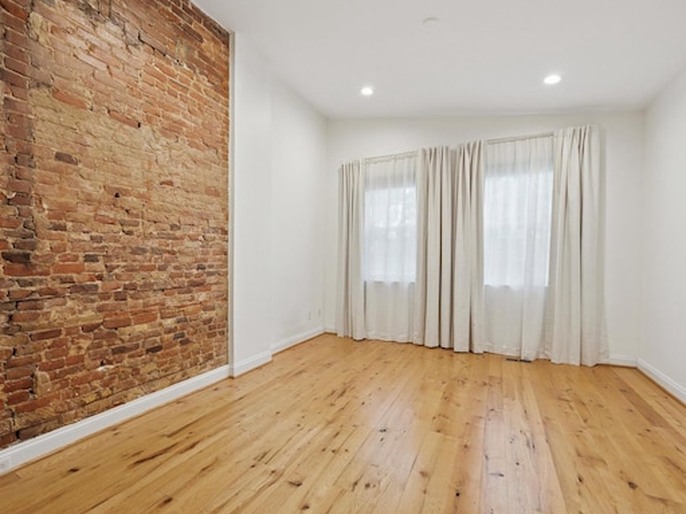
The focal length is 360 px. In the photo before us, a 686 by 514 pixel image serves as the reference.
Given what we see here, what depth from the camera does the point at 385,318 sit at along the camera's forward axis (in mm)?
4836

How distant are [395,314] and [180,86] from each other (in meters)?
3.51

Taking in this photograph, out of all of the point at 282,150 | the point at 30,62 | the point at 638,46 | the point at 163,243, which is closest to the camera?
the point at 30,62

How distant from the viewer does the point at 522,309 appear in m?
4.22

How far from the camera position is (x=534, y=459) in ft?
6.71

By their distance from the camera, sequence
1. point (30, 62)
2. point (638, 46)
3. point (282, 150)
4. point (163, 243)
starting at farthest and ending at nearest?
point (282, 150)
point (638, 46)
point (163, 243)
point (30, 62)

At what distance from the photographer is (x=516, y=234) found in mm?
4290

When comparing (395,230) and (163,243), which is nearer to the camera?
(163,243)

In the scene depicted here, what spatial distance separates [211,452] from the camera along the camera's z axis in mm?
1960

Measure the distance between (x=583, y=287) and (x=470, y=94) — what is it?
2406 mm

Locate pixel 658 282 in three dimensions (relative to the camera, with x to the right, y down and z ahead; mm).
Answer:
(2980, 244, 3616)

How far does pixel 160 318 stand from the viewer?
100 inches

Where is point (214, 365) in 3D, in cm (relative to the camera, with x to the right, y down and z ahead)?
(-112, 94, 303)

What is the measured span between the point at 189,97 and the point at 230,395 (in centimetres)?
236

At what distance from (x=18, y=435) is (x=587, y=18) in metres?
4.42

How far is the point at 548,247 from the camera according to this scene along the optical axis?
13.7 feet

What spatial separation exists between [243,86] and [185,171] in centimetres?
107

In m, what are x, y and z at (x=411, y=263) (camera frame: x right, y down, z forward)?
(0.87, 0.09, 4.73)

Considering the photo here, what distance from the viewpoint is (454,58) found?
330cm

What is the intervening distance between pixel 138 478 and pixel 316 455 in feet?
2.92

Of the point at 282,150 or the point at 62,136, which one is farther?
the point at 282,150

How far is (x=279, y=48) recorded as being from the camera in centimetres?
329

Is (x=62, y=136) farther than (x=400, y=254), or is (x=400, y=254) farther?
(x=400, y=254)
